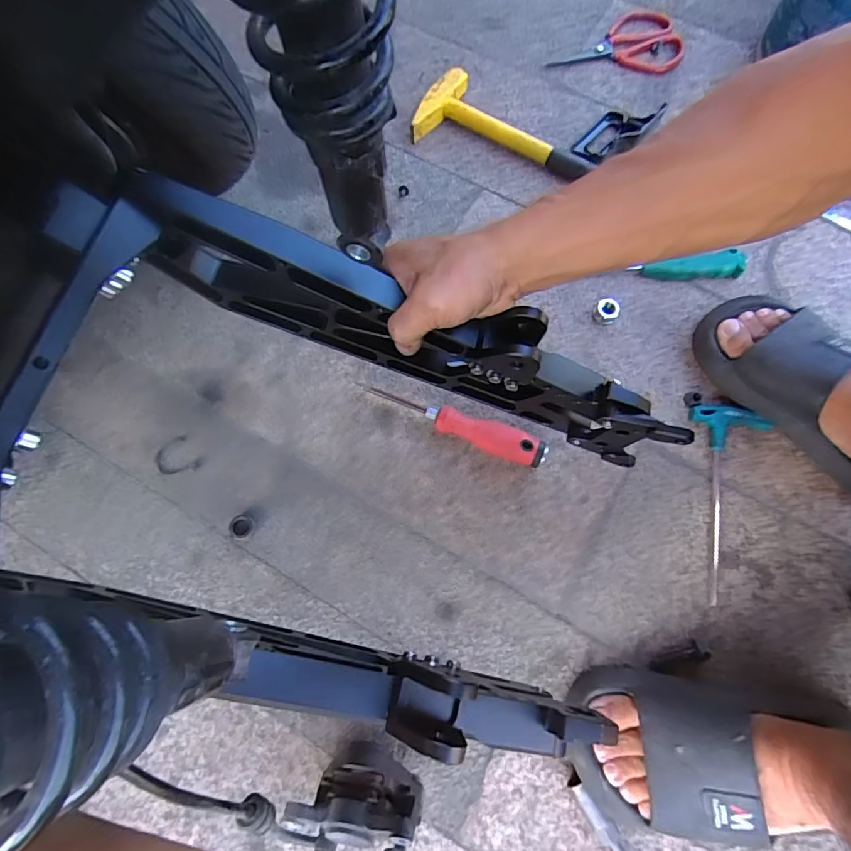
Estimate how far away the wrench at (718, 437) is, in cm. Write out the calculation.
Opposite edges: (690, 392), (714, 607)
True size parallel to the image plane ≈ 21.3 cm
Size in the image = √((714 − 690)² + (607 − 392)²) = 216 px
Focal length ≈ 500 px
Distance from the camera = focal length × true size ÷ size in the image = 500 × 21.3 ÷ 216 = 49.3 cm
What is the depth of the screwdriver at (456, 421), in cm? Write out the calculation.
Opposite edges: (365, 390), (546, 451)
True size parallel to the image plane ≈ 19.4 cm
Size in the image = √((546 − 365)² + (451 − 390)²) = 191 px
Distance from the camera = focal length × true size ÷ size in the image = 500 × 19.4 ÷ 191 = 50.8 cm
